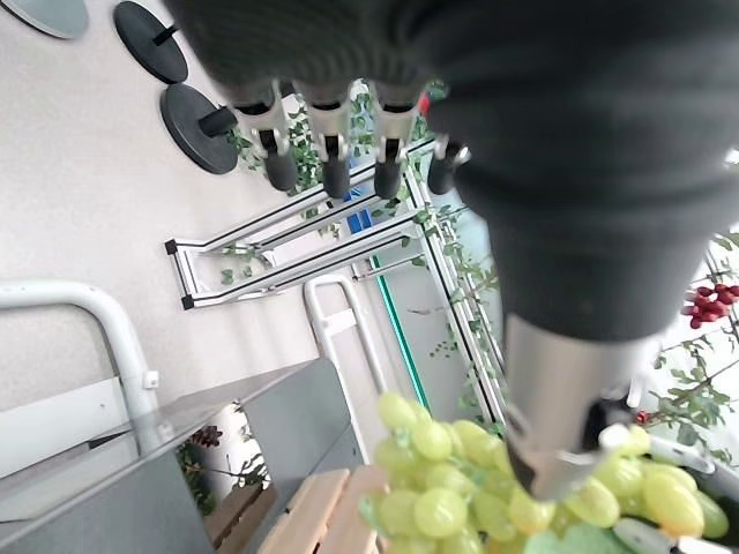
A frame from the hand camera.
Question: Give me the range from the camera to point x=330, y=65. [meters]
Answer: 0.077 m.

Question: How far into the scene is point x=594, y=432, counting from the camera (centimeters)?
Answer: 7.5 cm.

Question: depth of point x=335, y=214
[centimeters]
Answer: 110.8 cm.

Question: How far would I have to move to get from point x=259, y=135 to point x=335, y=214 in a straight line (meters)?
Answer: 0.991 m.

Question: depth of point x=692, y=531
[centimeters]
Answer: 14.8 cm.

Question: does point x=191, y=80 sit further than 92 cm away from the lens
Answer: Yes.

